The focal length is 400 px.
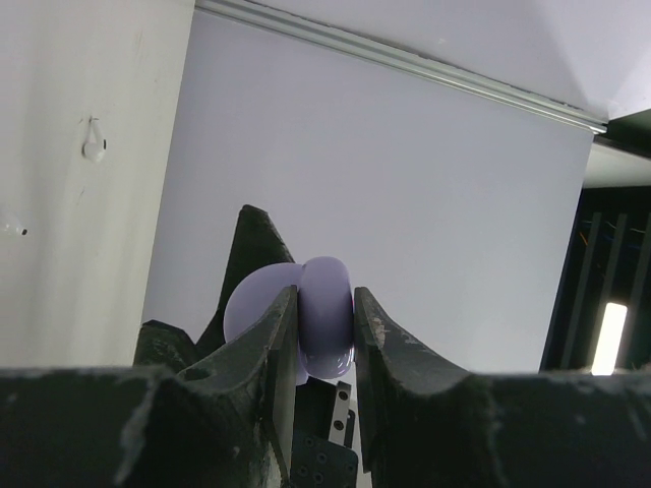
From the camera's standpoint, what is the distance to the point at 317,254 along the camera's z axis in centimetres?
80.3

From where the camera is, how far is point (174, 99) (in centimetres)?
62.5

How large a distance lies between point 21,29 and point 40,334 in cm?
19.5

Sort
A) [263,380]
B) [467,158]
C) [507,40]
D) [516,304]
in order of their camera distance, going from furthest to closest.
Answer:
[516,304], [467,158], [507,40], [263,380]

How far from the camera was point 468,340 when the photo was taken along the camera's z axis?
0.911 meters

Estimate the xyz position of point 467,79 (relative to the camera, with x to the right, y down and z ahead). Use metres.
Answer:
(0.284, -0.343, 0.826)

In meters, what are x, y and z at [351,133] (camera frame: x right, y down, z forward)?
(0.039, -0.221, 0.799)

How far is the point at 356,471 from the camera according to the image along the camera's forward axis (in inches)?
7.64

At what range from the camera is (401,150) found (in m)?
0.828

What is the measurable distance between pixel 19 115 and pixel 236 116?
565 mm

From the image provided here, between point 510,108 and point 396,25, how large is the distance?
34.2 centimetres

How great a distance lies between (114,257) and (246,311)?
1.147 ft

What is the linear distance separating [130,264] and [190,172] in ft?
0.854

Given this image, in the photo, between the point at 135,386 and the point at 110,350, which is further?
the point at 110,350

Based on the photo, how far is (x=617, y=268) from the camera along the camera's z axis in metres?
2.001

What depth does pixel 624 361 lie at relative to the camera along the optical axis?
1875 millimetres

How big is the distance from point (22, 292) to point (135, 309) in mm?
398

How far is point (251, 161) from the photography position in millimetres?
754

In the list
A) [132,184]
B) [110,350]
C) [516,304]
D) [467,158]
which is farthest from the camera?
[516,304]

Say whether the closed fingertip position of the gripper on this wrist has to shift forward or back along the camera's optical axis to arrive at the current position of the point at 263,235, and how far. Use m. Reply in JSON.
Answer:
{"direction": "forward", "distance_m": 0.059}

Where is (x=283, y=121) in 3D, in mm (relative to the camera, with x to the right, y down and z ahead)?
(-94, -234, 763)

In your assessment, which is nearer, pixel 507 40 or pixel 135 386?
pixel 135 386

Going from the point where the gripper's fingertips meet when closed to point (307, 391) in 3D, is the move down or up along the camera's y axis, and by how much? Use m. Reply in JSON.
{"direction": "down", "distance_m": 0.070}

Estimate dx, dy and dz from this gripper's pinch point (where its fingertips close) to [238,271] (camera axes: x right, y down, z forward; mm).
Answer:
(-49, -3, 70)

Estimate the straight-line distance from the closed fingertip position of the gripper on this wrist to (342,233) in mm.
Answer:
664

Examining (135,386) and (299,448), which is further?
(299,448)

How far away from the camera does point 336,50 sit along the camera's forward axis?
0.772 meters
